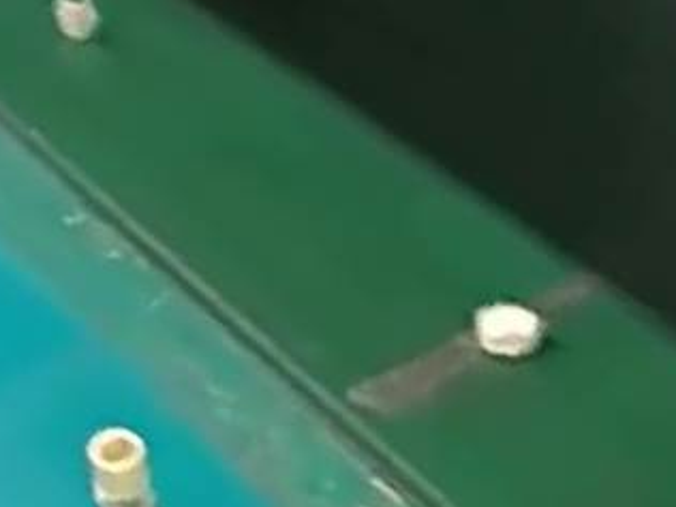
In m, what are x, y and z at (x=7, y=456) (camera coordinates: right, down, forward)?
(-0.131, 0.080, 0.663)

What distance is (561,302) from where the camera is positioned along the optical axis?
74.8 cm

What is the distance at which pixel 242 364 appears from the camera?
70.5 cm

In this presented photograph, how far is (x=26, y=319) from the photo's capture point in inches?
28.45

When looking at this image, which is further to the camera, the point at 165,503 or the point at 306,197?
the point at 306,197

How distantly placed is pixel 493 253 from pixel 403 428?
9.27 inches

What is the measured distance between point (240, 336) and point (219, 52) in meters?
0.239

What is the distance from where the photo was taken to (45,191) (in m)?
0.802

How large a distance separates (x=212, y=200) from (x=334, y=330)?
3.69 inches

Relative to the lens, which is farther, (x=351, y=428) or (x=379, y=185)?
(x=379, y=185)

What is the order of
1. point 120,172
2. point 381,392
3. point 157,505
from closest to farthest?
point 157,505
point 381,392
point 120,172

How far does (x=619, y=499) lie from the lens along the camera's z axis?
0.655 metres

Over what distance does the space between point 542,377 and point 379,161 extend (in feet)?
0.756

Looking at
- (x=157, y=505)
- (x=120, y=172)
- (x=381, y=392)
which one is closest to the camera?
(x=157, y=505)

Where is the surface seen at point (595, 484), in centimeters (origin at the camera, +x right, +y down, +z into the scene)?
(9.9, 8.9, 66.0)

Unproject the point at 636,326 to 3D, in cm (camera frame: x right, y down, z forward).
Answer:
(12.8, 3.1, 73.9)

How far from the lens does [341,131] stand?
0.903m

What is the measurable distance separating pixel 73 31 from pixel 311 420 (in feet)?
1.075

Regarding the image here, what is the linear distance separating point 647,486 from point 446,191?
27.4 centimetres

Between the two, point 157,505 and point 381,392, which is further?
point 381,392

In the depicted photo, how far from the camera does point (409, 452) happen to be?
2.181 feet

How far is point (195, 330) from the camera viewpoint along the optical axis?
723 millimetres

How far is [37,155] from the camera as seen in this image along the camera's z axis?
2.720 feet
